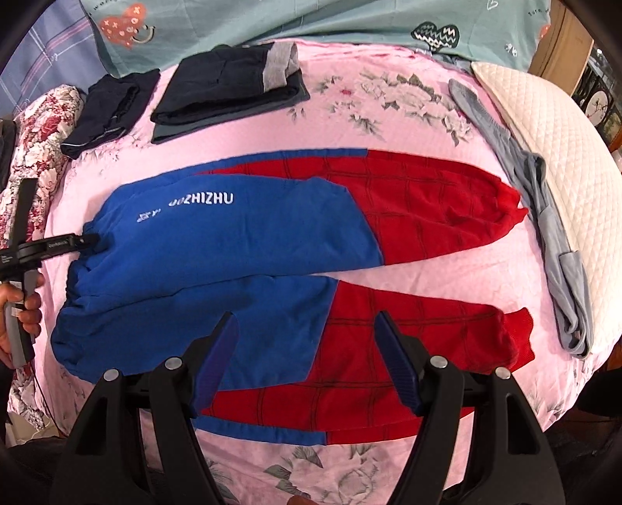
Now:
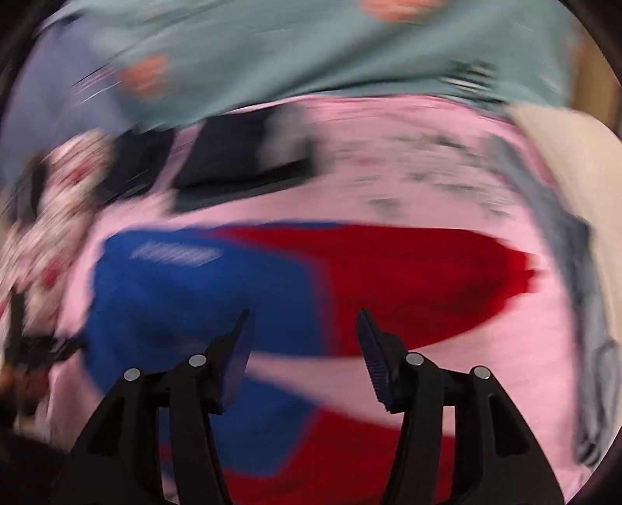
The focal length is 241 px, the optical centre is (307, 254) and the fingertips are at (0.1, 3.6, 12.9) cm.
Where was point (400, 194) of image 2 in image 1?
[377, 120]
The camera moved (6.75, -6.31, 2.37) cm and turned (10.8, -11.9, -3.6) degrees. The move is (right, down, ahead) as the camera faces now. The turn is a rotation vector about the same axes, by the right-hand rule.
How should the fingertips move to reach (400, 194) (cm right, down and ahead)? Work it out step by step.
Match in image 1: (377, 120)
Lens distortion: too large to triangulate
Estimated depth ≈ 29.4 cm
Right of the camera ≈ 12.2 cm
Down from the camera ≈ -8.0 cm
Offset = (right, down, depth) - fingertips = (12.2, -8.0, 29.4) - (0.1, 3.6, 12.9) = (12.1, -11.6, 16.5) cm
If I closed now, would that point be between the fingertips? no
